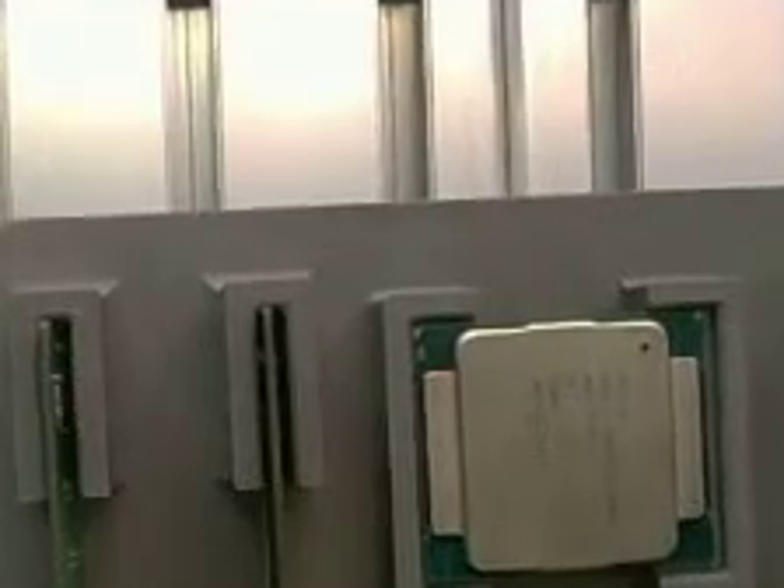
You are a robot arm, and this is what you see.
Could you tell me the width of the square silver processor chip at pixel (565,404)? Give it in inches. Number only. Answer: 1.5
